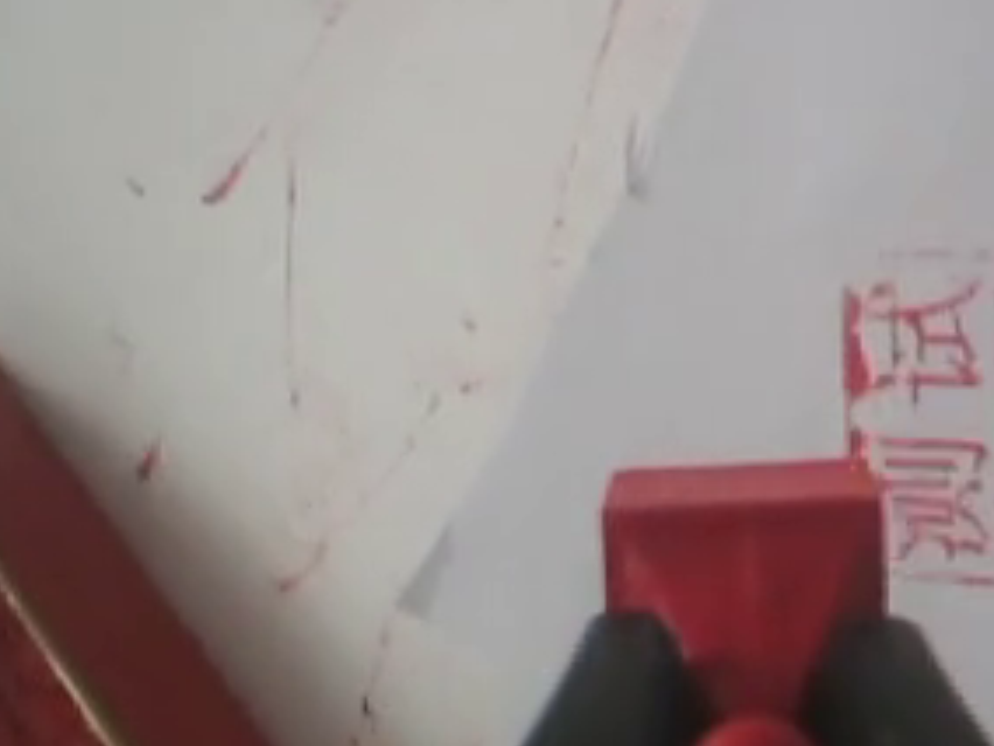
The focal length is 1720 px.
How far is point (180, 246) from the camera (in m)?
0.236
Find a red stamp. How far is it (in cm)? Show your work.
Location: (929, 323)
Edges: (926, 253), (930, 579)
Apparent size = sqrt((930 - 926)^2 + (579 - 253)^2) = 326 px
True size ≈ 3.8 cm
Depth = focal length * true size / apparent size = 1720 * 3.8 / 326 = 20.0 cm
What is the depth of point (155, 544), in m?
0.241
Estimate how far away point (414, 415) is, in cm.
22.5
